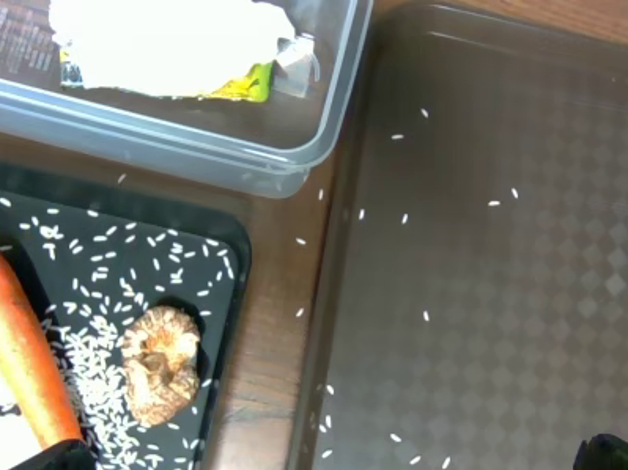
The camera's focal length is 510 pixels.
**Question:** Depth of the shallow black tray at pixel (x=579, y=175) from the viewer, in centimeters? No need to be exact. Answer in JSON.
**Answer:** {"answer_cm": 34}

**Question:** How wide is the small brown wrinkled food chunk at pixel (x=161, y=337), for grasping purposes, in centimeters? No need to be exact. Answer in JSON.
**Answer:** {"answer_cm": 4}

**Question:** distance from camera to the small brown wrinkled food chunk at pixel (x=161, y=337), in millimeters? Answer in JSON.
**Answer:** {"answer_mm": 282}

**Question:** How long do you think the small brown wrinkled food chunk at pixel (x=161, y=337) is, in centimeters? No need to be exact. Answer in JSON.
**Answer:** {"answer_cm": 6}

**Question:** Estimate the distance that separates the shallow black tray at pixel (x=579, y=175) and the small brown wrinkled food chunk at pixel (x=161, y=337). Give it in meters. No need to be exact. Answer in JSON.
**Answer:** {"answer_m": 0.28}

